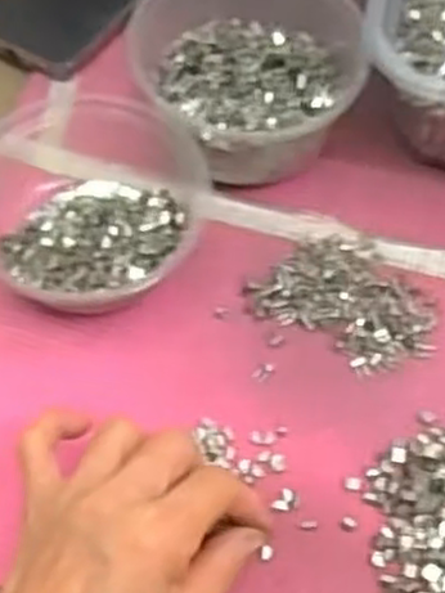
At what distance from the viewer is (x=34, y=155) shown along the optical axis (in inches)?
19.50

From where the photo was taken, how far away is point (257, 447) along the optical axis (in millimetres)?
411

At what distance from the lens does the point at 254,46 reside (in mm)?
511

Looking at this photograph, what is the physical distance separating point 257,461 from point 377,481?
53 mm

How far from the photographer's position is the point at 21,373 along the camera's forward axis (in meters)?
0.433

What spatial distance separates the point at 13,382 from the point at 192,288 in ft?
0.322

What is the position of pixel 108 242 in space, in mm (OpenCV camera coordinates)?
(-54, -24, 443)

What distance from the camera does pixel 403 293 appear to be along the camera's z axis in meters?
0.456

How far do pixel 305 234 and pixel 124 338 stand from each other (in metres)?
0.106

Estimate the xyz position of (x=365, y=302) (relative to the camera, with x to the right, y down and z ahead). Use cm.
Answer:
(6.9, 0.4, 45.2)

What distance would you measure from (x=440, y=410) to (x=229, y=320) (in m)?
0.108

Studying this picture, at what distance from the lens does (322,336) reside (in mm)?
443

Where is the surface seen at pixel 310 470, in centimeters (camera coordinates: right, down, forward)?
(3.9, 7.7, 40.7)

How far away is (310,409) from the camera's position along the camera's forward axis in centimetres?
42.4

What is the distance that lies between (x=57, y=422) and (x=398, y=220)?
20.8 centimetres

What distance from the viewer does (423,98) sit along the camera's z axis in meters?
0.459

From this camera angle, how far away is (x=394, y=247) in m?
0.474
